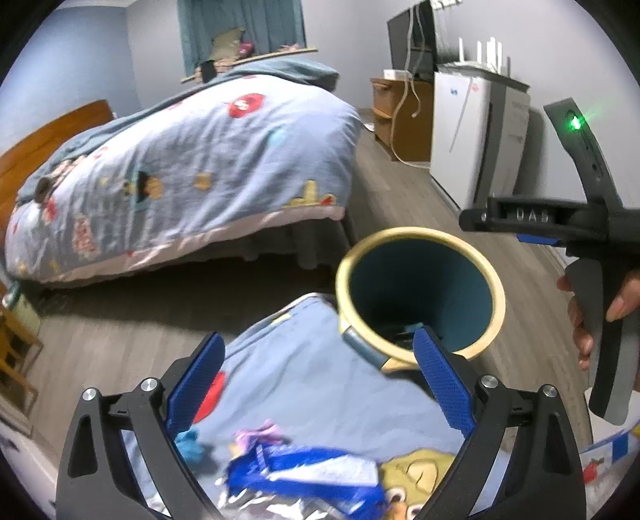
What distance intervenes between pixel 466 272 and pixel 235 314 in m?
0.576

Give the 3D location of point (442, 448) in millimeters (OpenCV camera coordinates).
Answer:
(135, 203, 190)

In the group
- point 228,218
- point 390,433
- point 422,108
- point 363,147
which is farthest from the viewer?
point 363,147

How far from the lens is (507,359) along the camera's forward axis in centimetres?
45.2

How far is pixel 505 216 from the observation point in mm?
121

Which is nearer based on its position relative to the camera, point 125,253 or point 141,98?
point 125,253

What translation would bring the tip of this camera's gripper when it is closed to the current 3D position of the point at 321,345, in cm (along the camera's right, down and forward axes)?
(0.2, 7.0, 17.5)

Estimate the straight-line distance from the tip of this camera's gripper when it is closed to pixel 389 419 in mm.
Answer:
189

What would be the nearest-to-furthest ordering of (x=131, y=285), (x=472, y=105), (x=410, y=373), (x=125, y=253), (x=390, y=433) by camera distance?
(x=390, y=433), (x=410, y=373), (x=125, y=253), (x=472, y=105), (x=131, y=285)

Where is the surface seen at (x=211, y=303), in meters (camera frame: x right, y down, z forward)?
(-0.326, 0.117, 0.682)

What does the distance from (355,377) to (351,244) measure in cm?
36.6

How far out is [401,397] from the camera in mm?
246

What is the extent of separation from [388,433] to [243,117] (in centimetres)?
53.9

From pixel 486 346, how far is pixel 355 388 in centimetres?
17.3

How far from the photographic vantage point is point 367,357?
0.919 feet

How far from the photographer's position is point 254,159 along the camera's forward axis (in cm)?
38.4

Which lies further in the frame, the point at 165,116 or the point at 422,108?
the point at 422,108

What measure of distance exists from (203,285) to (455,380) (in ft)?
2.598

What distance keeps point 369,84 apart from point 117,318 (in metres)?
3.102

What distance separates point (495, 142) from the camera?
0.599 meters

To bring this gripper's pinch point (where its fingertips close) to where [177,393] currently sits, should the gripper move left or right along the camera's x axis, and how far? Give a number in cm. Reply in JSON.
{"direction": "left", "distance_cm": 4.8}

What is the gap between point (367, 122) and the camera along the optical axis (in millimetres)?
2077

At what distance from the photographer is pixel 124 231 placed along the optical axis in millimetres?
492

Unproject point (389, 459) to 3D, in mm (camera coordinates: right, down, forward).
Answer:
(74, 211, 196)

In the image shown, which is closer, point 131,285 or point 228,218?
point 228,218

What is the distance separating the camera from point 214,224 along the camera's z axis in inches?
17.02

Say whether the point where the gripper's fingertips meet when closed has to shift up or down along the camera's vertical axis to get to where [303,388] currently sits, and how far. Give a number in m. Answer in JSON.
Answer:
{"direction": "down", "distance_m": 0.115}
